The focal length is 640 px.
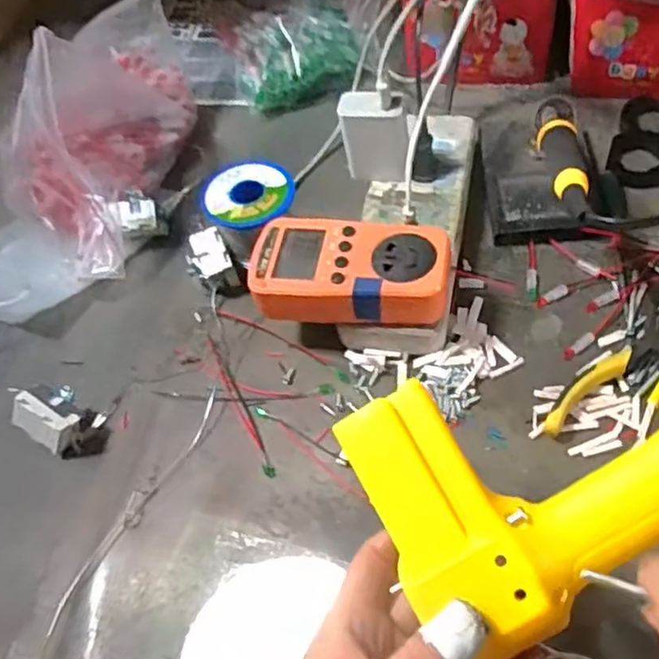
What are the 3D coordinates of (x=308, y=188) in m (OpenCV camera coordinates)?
(-0.011, -0.114, 0.572)

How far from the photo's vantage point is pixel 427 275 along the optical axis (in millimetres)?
412

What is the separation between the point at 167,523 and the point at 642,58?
53.2cm

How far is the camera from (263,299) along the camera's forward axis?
1.415 ft

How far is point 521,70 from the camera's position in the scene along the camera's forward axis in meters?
0.601

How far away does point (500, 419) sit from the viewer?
1.339 ft

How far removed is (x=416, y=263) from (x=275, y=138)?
29.1 cm

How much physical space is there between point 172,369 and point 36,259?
16.9cm

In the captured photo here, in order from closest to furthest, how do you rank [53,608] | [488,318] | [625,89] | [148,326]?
[53,608]
[488,318]
[148,326]
[625,89]

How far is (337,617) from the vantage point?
244 millimetres

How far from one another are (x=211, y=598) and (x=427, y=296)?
8.69 inches

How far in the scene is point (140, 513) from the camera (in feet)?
1.364

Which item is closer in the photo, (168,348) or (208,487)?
(208,487)

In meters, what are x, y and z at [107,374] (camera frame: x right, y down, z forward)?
(-0.152, 0.037, 0.489)

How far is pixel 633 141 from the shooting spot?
1.783 ft

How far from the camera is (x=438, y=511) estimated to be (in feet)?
0.794

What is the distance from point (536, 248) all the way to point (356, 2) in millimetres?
270

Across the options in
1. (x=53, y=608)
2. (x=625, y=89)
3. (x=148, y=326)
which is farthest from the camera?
(x=625, y=89)

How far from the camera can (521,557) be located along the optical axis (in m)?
0.227

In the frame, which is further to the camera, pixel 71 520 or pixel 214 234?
pixel 214 234

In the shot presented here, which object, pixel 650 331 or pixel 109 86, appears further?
pixel 109 86

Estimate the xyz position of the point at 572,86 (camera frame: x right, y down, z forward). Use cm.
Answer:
(22.8, -22.0, 59.7)

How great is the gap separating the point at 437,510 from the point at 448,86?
0.429 meters
